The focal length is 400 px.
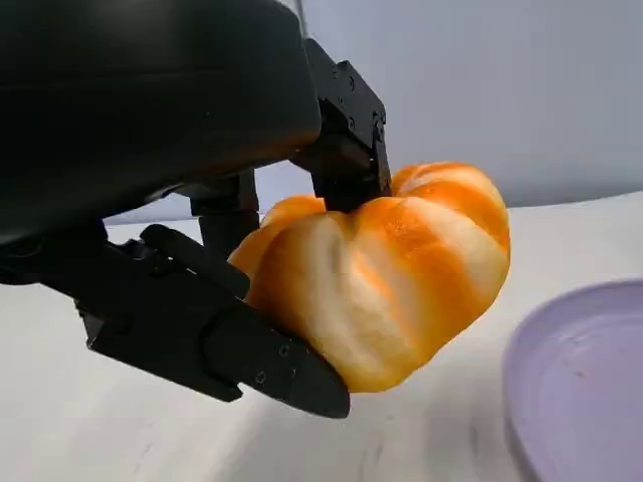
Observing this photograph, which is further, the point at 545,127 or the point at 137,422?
the point at 545,127

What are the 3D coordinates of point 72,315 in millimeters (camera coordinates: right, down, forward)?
(-237, 69, 366)

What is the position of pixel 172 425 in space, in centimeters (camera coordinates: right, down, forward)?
(-8.9, 10.6, 22.7)

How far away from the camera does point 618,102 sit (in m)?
0.359

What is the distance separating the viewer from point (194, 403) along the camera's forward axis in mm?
240

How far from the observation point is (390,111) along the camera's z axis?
41.8cm

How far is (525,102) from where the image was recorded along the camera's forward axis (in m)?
0.378

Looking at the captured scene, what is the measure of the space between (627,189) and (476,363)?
301 millimetres

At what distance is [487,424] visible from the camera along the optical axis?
19.6cm

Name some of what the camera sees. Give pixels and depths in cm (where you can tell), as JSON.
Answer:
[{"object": "plate", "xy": [583, 393], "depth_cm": 19.9}, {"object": "bread", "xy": [387, 276]}]

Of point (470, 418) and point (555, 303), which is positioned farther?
point (555, 303)

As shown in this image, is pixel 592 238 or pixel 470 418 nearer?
pixel 470 418

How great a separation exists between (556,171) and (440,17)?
19.4cm

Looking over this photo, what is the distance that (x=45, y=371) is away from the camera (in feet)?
0.961

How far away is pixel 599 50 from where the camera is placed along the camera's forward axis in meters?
0.342

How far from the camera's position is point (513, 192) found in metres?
0.431

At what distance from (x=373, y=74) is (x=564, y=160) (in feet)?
0.699

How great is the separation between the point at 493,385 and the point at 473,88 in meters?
0.289
